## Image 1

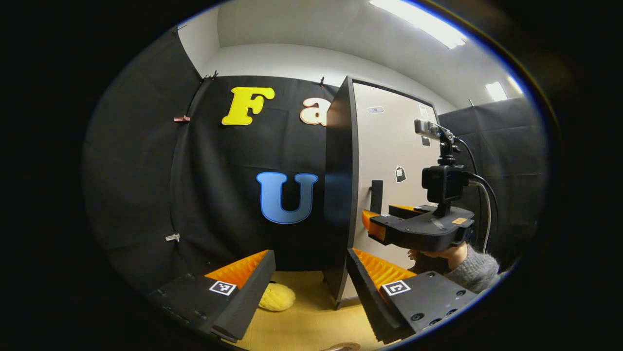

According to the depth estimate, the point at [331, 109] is sixty-one centimetres from the camera.
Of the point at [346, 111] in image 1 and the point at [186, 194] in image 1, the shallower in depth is the point at [346, 111] in image 1.
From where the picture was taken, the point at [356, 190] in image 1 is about thirty-seven centimetres away.
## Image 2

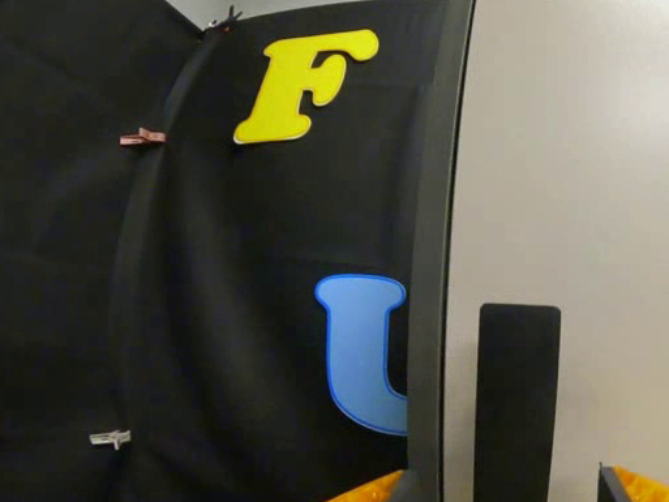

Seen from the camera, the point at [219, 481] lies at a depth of seventy-three centimetres.
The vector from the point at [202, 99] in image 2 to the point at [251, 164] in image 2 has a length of twenty-seven centimetres.
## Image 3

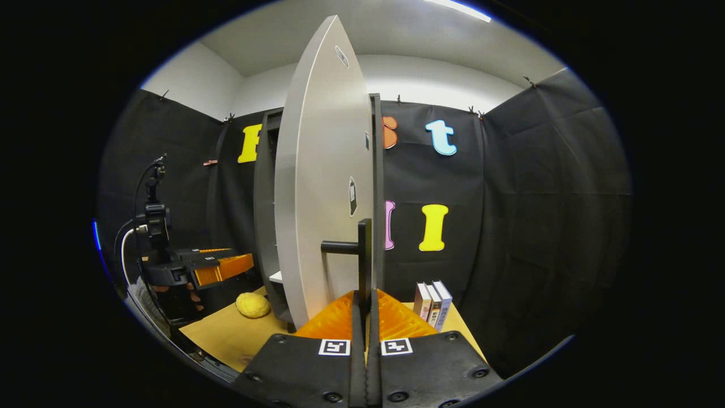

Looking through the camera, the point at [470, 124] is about eighty-five centimetres away.
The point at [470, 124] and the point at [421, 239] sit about eighty-three centimetres from each other.
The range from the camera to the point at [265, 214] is forty-eight centimetres.
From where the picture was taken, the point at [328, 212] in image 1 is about fifty-eight centimetres away.
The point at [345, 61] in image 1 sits one hundred six centimetres from the camera.
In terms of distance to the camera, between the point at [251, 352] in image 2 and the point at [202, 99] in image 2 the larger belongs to the point at [202, 99] in image 2.
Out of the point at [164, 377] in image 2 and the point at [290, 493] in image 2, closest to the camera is the point at [290, 493] in image 2.
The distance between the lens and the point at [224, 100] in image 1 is seventy-four centimetres.
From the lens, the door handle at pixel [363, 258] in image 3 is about eleven centimetres away.
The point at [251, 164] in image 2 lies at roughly seventy-eight centimetres from the camera.
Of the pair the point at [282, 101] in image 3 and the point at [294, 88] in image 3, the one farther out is the point at [282, 101] in image 3.
